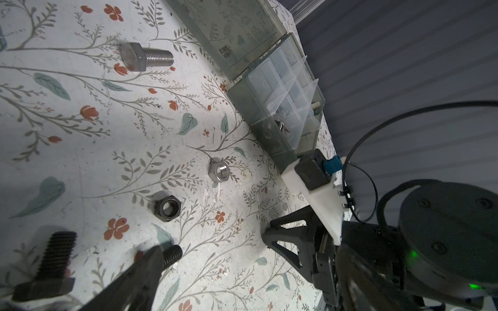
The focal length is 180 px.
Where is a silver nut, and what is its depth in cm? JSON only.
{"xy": [219, 171], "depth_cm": 22.0}
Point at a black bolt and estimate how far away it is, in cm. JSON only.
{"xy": [51, 263], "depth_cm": 10.6}
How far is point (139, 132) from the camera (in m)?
0.173
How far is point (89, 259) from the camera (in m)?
0.128
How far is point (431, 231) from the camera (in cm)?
12.1
